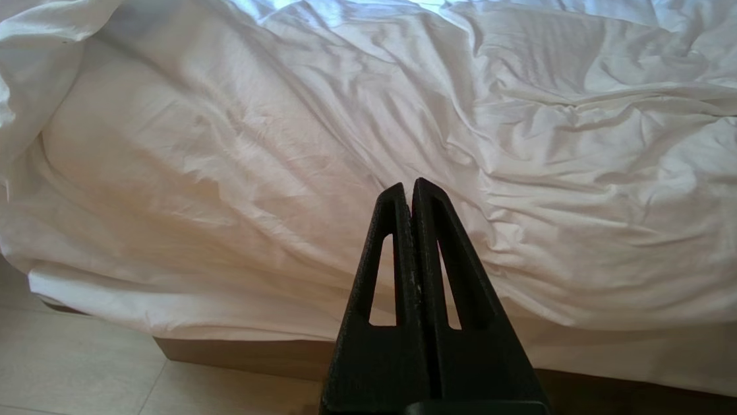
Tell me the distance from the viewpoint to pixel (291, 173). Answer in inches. Somewhere near 15.8 inches.
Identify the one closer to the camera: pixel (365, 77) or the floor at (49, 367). Pixel (365, 77) sits closer.
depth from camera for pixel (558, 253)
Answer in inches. That's 14.5 inches.
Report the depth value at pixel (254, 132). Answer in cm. It's roughly 41.5 centimetres from the lens.
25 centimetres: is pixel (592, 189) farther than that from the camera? Yep.
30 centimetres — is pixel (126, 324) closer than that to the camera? Nope.
